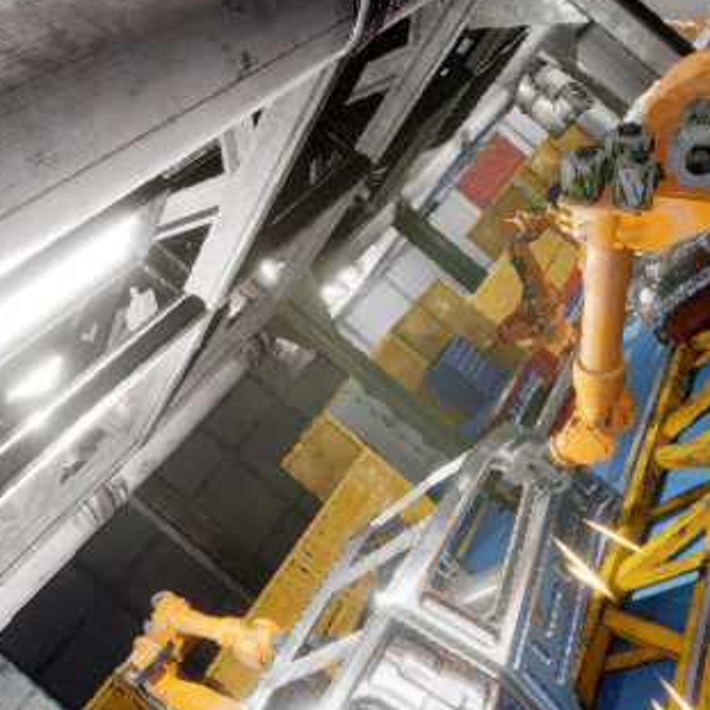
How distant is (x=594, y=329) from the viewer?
2548mm

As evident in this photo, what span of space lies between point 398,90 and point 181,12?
12.4 feet

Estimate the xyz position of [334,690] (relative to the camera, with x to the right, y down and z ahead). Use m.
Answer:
(-0.08, 1.28, 2.85)

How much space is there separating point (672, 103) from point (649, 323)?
201 inches

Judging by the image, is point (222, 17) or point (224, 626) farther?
point (224, 626)

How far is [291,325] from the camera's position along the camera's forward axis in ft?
23.1

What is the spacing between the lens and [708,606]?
396cm

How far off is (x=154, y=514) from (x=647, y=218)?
9.26 m

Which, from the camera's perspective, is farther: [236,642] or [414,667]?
[236,642]

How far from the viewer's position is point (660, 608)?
4.78 m

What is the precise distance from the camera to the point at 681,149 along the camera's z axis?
6.56ft

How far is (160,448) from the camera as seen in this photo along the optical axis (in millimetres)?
6048

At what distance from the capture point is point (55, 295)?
346cm

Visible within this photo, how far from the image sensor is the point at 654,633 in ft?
14.3

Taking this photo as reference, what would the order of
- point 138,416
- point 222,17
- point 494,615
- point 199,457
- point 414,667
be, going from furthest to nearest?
point 199,457 → point 138,416 → point 494,615 → point 414,667 → point 222,17

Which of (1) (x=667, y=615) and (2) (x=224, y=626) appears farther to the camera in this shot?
(2) (x=224, y=626)

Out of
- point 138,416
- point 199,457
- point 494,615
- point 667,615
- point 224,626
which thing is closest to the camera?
point 494,615

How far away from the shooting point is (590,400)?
9.01 ft

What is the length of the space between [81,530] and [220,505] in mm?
11274

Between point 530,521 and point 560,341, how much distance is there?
680cm

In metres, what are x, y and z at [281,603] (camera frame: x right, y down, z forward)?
(-0.91, 3.11, 9.28)

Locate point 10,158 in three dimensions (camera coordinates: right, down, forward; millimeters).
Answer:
(-575, -330, 1222)

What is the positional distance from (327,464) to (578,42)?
15548 mm
